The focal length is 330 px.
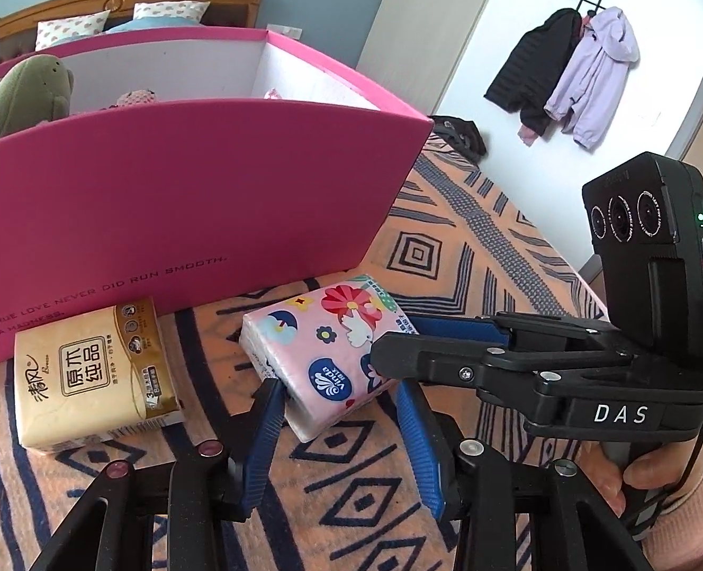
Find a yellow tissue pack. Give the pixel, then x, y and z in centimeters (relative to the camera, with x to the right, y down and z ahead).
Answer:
[91, 381], at (-9.7, 3.4, 8.9)

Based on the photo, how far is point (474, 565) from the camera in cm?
3.9

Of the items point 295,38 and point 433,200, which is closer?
point 433,200

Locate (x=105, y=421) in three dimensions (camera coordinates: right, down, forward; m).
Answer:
(-0.089, 0.048, 0.085)

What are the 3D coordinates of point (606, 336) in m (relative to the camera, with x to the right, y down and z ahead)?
(0.127, 0.023, 0.125)

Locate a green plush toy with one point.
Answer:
(23, 95)

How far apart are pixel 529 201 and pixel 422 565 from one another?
1564mm

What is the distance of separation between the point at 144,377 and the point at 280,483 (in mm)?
69

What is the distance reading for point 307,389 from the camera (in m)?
0.113

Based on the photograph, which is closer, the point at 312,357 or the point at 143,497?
the point at 143,497

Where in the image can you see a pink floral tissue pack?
(324, 349)

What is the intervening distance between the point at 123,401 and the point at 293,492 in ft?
0.251

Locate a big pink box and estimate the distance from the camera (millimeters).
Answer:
[155, 211], 101 millimeters

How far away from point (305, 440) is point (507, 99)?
163.4 cm

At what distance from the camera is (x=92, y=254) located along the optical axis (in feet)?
0.309

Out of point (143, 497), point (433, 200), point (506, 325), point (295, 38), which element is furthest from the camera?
point (295, 38)

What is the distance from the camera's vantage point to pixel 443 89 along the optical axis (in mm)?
1552

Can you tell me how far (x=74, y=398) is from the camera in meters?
0.082

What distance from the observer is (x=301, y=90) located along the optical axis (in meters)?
0.226

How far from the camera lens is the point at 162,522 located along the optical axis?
3.29 inches

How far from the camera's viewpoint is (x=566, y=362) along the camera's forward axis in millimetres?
94
